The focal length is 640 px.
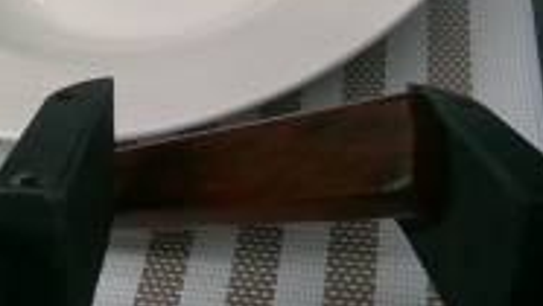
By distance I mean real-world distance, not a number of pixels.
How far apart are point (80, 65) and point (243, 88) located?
0.165ft

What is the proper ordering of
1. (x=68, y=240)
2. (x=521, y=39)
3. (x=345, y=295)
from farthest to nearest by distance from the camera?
(x=521, y=39)
(x=345, y=295)
(x=68, y=240)

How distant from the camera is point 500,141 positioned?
0.084m

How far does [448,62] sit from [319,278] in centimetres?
7.0

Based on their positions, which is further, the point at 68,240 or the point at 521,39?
the point at 521,39

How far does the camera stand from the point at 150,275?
163 millimetres

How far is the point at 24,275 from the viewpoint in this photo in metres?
0.073

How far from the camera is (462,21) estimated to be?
18.6cm

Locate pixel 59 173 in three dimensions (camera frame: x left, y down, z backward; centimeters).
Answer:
(2.5, 0.2, -7.4)

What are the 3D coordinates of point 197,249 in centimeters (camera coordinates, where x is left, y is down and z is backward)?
(1.9, 2.4, -16.5)

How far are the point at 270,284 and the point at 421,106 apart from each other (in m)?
0.078

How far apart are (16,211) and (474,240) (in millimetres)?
56

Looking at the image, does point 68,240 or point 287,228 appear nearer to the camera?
point 68,240

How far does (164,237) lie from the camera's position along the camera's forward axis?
167 mm

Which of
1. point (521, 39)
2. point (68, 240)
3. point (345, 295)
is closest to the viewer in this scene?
point (68, 240)

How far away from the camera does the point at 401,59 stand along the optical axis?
183mm

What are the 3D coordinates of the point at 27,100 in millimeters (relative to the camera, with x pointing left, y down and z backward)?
(62, -13, -156)

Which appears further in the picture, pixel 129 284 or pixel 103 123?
pixel 129 284

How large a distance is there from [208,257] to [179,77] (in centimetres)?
4.6

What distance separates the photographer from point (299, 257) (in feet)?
0.525

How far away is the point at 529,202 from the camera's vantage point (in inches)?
2.88

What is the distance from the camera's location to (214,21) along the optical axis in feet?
0.633

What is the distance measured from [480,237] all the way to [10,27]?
6.41 inches
